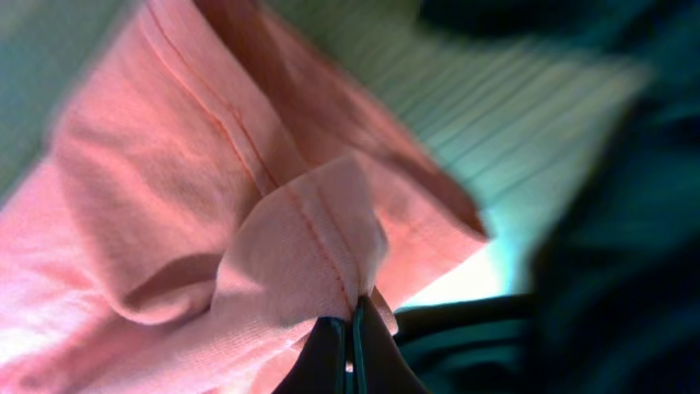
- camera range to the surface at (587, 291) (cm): 12.9
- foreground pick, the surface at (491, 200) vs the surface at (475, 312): surface at (491, 200)
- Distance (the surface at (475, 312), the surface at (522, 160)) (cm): 7.3
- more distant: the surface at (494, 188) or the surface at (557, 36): surface at (494, 188)
